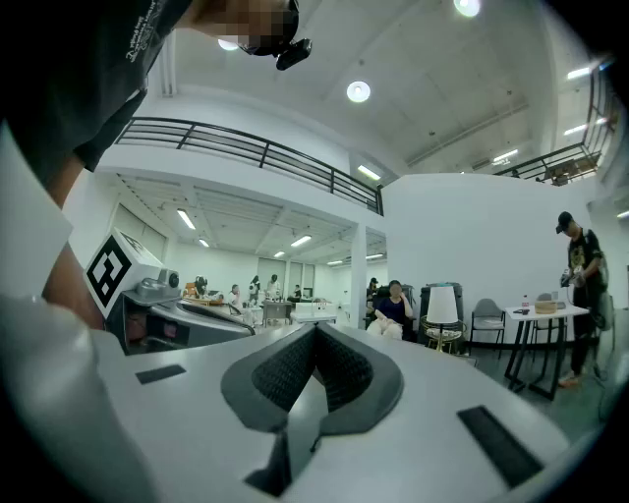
What's the distance to pixel (429, 342) from the camera position? [m]

Around 1.28 m

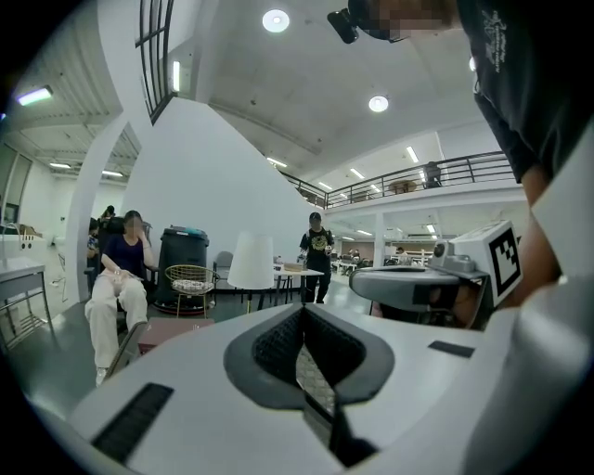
What's the distance to pixel (177, 216) from the camera position? [m]

Around 1.85 m

